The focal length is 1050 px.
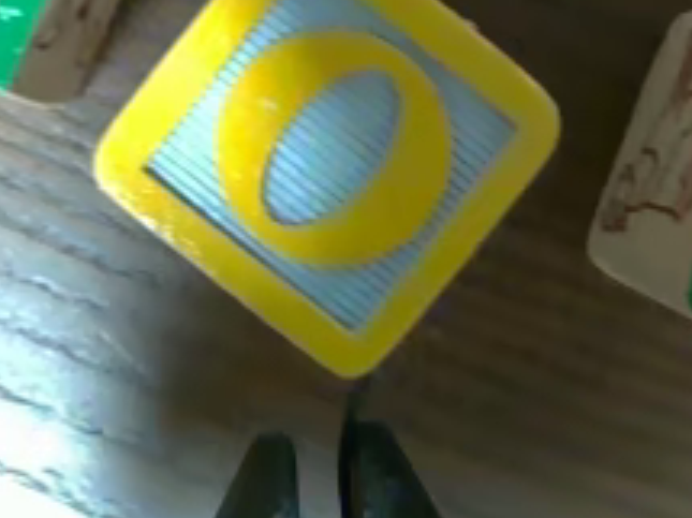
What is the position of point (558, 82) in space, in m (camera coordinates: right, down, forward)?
(0.024, -0.020, 0.117)

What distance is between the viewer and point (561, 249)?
0.119 metres

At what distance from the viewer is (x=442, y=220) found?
88 mm

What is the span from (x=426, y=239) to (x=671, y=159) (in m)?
0.029

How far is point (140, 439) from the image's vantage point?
0.120m

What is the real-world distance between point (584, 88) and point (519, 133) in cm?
3.3

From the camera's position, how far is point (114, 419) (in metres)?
0.120

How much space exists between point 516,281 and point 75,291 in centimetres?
5.0

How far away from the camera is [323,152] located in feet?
0.284

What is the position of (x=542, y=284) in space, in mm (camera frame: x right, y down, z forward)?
(22, 3, 120)

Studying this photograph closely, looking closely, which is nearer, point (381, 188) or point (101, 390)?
point (381, 188)

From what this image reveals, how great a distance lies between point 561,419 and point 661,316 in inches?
0.64

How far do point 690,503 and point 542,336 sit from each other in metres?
0.026

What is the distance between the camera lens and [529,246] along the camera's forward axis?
0.391 ft

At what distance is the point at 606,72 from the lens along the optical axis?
117 mm

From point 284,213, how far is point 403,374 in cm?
3.9

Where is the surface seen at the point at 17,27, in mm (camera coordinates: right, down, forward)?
(-27, -19, 83)

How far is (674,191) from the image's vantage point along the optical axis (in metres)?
0.098

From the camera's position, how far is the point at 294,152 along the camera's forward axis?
3.41 inches

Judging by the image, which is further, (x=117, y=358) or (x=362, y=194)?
(x=117, y=358)

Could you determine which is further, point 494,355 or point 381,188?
point 494,355
